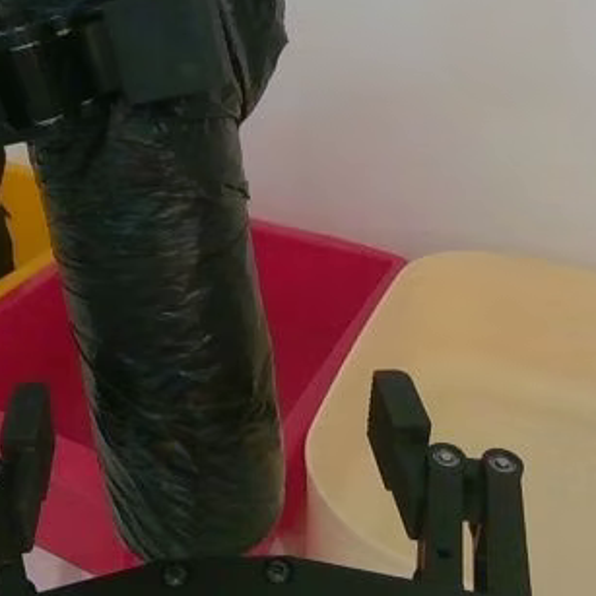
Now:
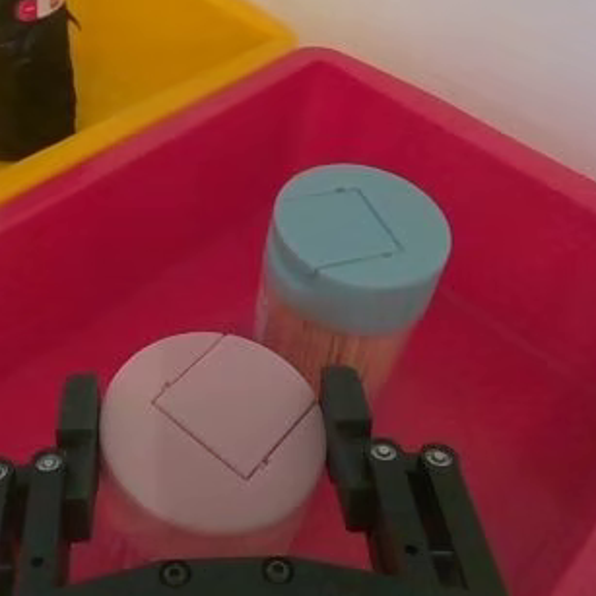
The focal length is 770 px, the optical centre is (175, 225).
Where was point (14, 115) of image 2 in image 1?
out of view
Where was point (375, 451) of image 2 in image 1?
on the gripper
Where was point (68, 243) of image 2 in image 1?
[45, 315]
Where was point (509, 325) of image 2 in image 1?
[302, 328]
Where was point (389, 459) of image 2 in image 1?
on the gripper
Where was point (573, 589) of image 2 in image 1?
[327, 367]
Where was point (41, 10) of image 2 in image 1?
out of view
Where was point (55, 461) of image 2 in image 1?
on the gripper
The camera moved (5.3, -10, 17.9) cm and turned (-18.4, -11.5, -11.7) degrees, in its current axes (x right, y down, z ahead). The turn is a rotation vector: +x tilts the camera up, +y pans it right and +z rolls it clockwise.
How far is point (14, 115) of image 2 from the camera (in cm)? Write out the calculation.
Match in image 1: out of view, so can't triangulate
Depth by eye ≈ 32.4 cm
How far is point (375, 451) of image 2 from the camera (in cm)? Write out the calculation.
Match in image 1: it moves with the camera, so can't triangulate
Depth by eye ≈ 15.0 cm
